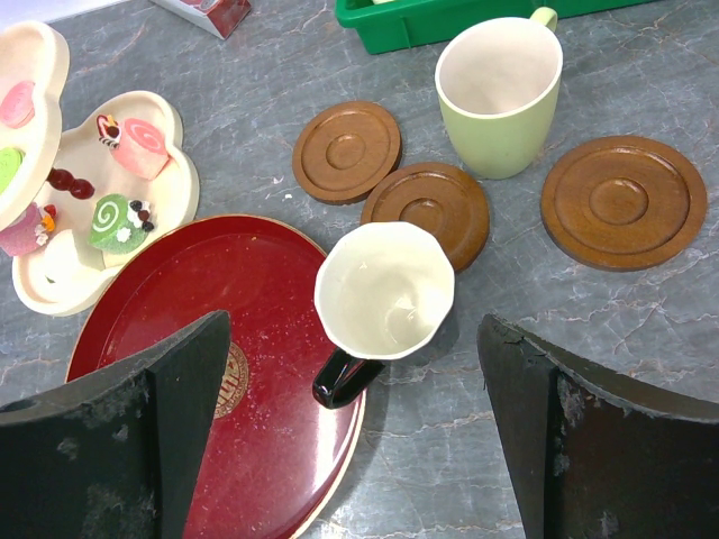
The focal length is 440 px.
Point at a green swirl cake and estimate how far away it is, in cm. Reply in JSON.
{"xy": [120, 219], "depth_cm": 44.7}
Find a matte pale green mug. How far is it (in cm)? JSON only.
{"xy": [498, 72], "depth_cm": 33.4}
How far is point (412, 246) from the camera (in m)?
0.261
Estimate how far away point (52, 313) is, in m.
0.473
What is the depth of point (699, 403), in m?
0.076
